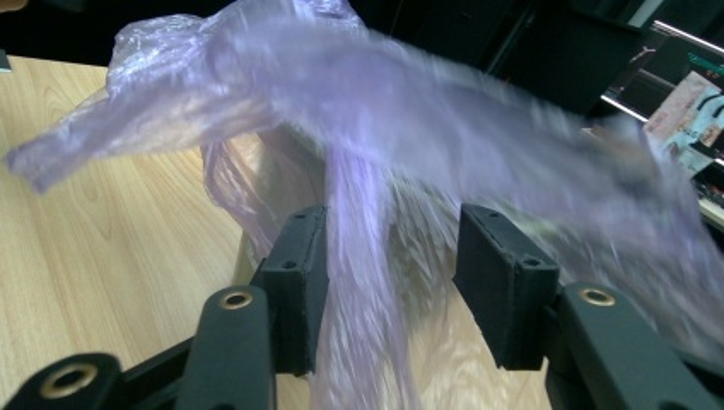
how much farther is the spot at column 502, row 62 compared to the spot at column 707, row 209
2.7 feet
Guess how far the lit screen at column 683, row 111 is from the lens.
4.1 feet
Please tell me the depth of the spot at column 548, row 31 as seen from the camera.
6.1 feet
